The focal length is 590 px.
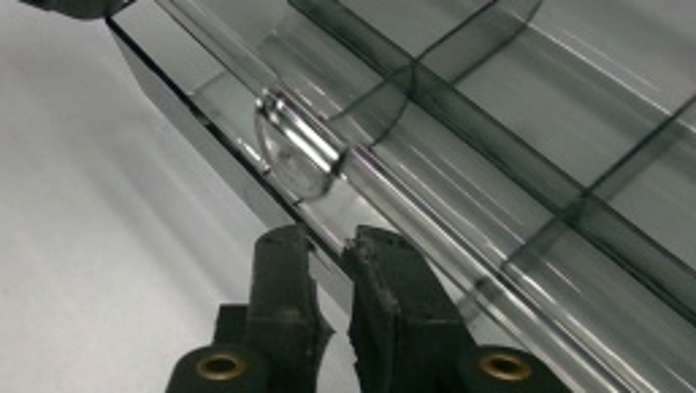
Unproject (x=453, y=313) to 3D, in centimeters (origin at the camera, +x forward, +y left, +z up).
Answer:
(7.7, -1.3, -1.5)

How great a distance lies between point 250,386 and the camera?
64 millimetres

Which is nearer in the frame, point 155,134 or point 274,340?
point 274,340

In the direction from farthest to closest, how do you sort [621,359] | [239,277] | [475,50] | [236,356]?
[475,50]
[239,277]
[621,359]
[236,356]

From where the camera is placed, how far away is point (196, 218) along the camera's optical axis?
18.1cm

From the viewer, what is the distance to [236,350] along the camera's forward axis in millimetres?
70

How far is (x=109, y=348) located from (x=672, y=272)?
0.15m

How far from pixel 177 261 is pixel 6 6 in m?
0.15

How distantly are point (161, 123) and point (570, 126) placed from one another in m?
0.13

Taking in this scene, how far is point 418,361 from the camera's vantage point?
0.07 metres

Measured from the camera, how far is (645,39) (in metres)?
0.20

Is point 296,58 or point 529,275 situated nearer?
point 529,275

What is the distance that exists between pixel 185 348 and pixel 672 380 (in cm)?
12.2

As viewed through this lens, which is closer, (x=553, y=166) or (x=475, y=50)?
(x=553, y=166)

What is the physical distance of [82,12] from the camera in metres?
0.14

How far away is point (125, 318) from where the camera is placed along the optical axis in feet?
0.54

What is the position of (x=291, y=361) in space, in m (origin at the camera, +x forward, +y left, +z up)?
(0.074, 0.007, -0.021)

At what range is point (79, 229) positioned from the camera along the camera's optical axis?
0.18m

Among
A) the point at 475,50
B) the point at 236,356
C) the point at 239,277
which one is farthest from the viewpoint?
the point at 475,50

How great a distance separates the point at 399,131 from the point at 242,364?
5.24 inches

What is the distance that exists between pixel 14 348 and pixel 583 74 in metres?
0.20

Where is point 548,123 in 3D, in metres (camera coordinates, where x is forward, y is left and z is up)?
(0.190, -0.060, 0.022)

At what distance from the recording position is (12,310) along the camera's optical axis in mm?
168
